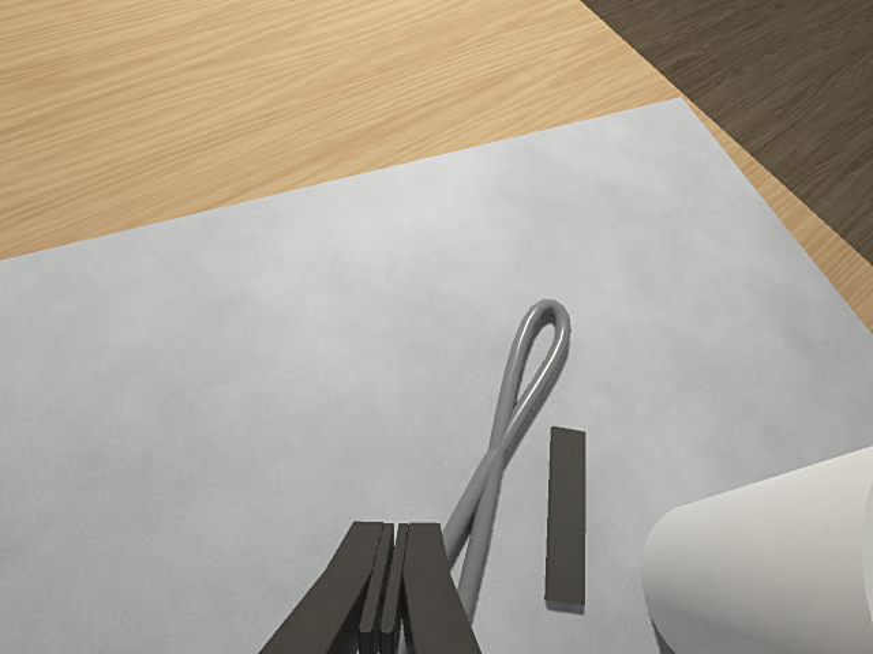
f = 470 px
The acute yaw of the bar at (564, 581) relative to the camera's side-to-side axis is 82°.
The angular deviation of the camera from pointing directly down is 25°.
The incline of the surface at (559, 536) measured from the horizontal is 0°.
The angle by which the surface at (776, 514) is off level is 83°.
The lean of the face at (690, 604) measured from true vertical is 7°.
